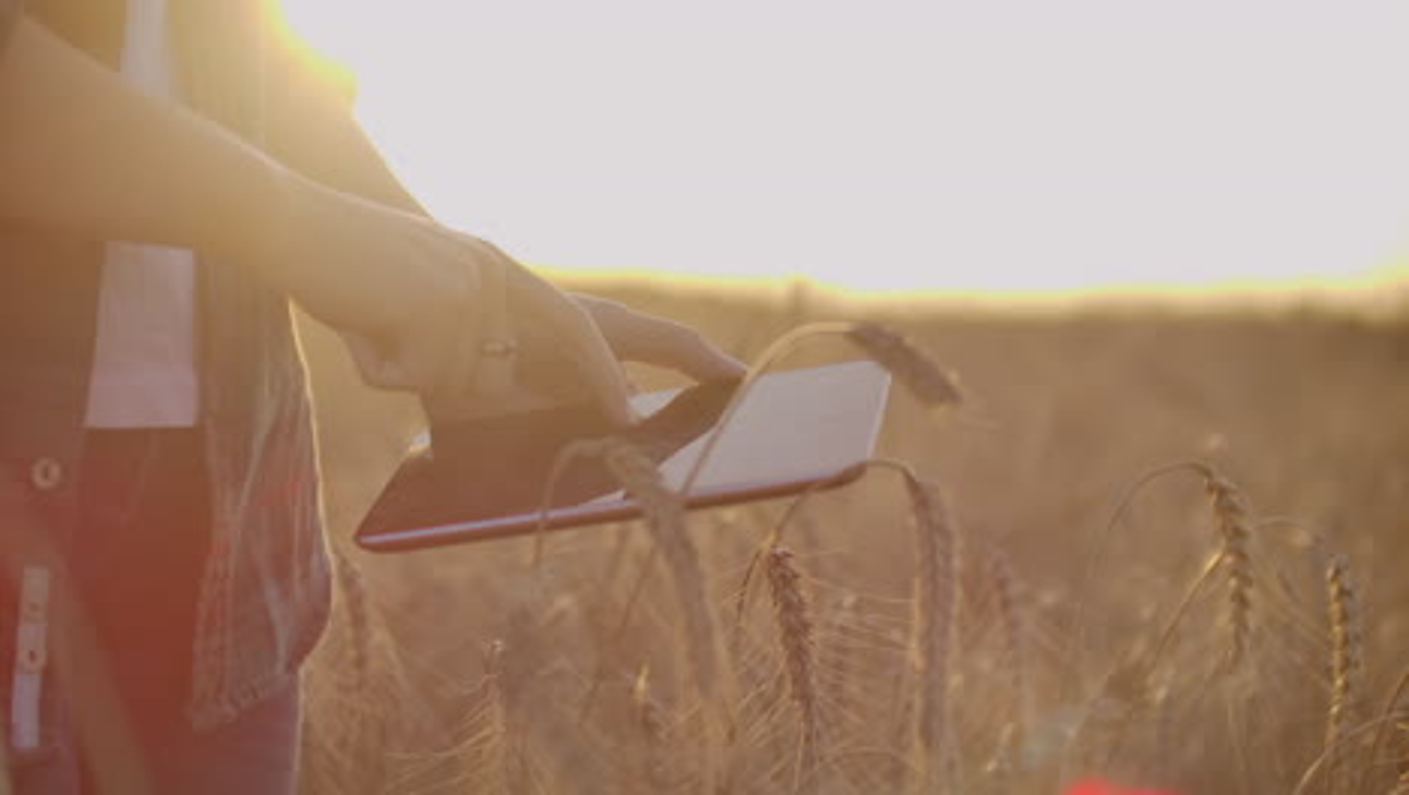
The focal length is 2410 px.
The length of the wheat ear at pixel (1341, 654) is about 0.11 m.
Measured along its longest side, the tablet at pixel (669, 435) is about 0.23 m.
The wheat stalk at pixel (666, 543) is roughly 0.01 m across.
